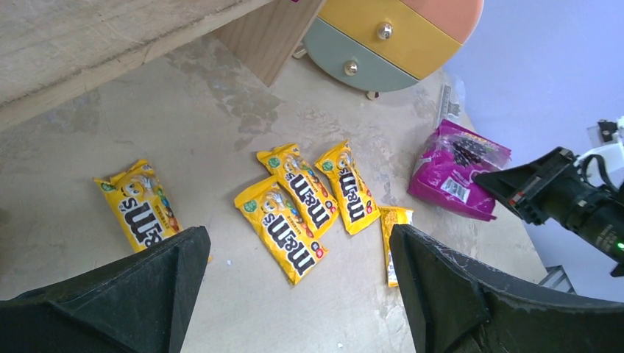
<question>If the magenta bag @ <462, 154> were picked up and set down at the packet @ <336, 163>, which way would it have moved across the image: left or right?</question>
<answer>left</answer>
<question>What should the robot do to move the packet @ <336, 163> to where the small knob @ <384, 32> is? Give the distances along the camera's left/right, up/down and forward/back. [cm] Positive means right and up and forward.</question>
<answer>(6, 18, -1)</answer>
<question>As seen in the frame, should the magenta bag @ <462, 154> be carried up or down to reach the small knob @ <384, 32>?</question>
<answer>up</answer>
